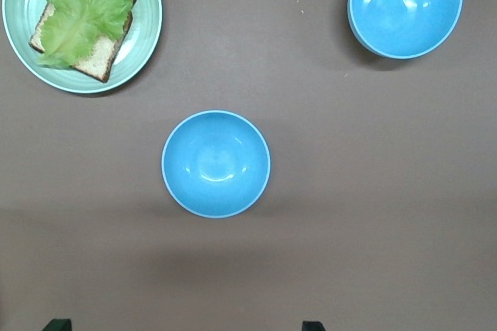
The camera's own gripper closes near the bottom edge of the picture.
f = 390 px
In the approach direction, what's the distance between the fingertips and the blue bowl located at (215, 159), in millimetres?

374 millimetres.

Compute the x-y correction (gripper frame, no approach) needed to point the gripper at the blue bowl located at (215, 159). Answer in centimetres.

1.3 centimetres right; 6.2 centimetres up.

